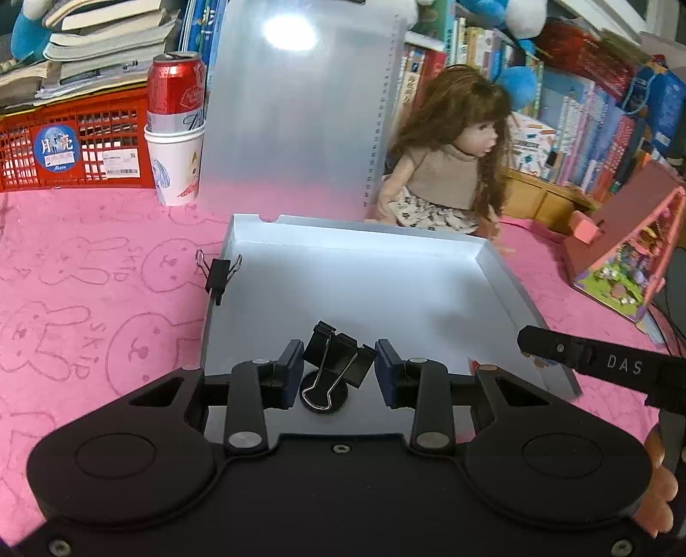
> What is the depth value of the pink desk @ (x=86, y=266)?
Roughly 24.3 centimetres.
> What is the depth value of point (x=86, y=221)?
Roughly 29.2 centimetres.
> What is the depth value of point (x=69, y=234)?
Roughly 26.7 centimetres.
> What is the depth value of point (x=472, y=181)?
Roughly 38.0 centimetres.
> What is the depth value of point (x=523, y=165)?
Roughly 46.0 centimetres.
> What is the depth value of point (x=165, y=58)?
Roughly 23.5 centimetres.
